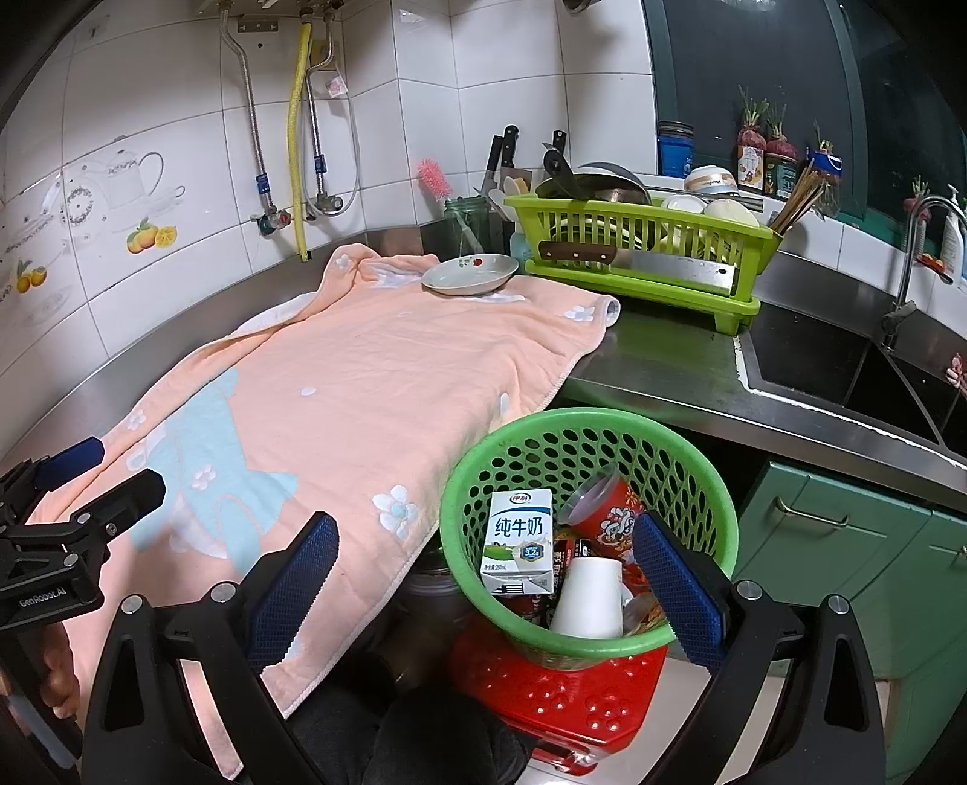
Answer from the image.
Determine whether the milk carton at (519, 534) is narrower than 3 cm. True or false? false
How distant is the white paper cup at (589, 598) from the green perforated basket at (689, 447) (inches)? Close to 7.3 in.
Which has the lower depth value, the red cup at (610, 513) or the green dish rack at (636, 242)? The nearer one is the red cup.
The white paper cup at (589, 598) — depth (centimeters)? 29.2 cm or so.
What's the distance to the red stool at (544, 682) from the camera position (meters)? 0.381 m from the camera.
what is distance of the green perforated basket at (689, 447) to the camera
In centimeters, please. That's 34.7 cm.
